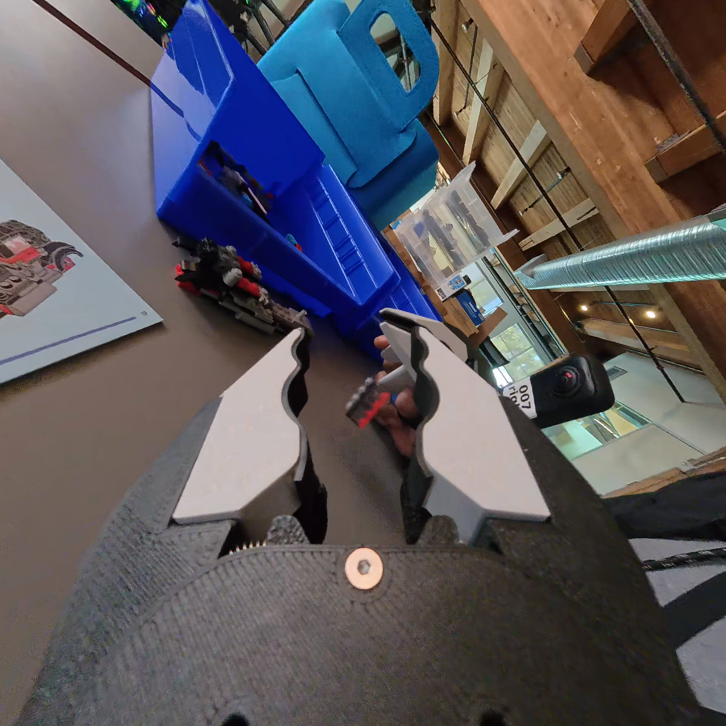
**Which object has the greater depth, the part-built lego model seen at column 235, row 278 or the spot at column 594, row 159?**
The spot at column 594, row 159

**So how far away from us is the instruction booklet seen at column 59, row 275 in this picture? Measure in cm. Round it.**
Approximately 13 centimetres

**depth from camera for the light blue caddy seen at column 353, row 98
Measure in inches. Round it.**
Approximately 20 inches

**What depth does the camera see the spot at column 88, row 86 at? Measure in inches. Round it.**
Approximately 9 inches

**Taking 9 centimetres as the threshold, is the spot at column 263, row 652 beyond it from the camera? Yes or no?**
No

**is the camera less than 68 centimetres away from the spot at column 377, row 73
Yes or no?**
Yes

